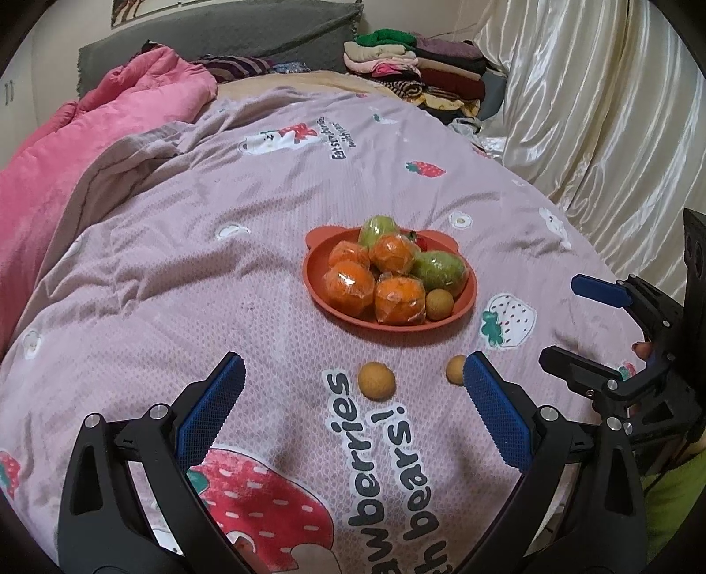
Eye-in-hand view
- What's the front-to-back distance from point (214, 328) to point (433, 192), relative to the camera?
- Approx. 6.7 inches.
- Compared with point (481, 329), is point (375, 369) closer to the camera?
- Yes.
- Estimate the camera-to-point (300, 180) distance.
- Approx. 12.9 inches.
